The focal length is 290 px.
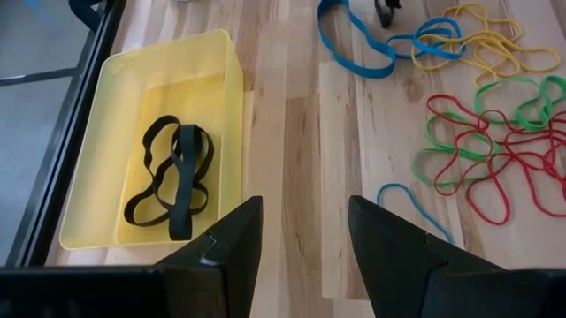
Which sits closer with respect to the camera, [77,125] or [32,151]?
[77,125]

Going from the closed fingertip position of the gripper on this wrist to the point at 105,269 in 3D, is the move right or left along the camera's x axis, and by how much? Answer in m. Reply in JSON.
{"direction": "left", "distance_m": 0.033}

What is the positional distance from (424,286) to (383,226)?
2.0cm

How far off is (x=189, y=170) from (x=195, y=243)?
0.287 metres

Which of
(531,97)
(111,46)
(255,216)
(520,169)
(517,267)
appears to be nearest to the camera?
(255,216)

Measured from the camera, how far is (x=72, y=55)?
6.879 feet

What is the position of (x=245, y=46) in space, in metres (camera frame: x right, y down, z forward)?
(-0.058, -0.169, 0.421)

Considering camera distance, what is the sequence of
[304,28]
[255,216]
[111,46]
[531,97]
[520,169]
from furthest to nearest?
[111,46], [304,28], [531,97], [520,169], [255,216]

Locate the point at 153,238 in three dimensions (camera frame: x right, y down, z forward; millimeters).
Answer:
(-160, 93, 346)

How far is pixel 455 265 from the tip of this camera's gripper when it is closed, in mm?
57

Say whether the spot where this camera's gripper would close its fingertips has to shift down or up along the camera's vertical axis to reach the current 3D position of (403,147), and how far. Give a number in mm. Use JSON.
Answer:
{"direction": "up", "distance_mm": 34}

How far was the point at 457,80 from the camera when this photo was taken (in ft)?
1.055

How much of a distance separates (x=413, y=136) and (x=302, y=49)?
0.621 ft

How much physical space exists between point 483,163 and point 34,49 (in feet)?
10.074

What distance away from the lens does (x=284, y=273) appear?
0.297m

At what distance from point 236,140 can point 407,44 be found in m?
0.243

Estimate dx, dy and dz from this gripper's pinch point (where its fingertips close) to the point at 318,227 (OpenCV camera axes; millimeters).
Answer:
(26, 51, 195)

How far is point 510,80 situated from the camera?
306mm

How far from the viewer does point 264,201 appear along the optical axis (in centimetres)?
32.9

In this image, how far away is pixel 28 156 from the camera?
1835 millimetres

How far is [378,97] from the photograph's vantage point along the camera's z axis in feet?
1.113

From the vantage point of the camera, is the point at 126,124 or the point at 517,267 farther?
the point at 126,124

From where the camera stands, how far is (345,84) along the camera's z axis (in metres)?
0.356

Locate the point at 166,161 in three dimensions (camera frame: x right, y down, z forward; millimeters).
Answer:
(-152, 0, 368)

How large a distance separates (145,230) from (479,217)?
368mm

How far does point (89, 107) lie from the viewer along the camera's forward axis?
0.455m

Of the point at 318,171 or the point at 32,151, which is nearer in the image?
the point at 318,171
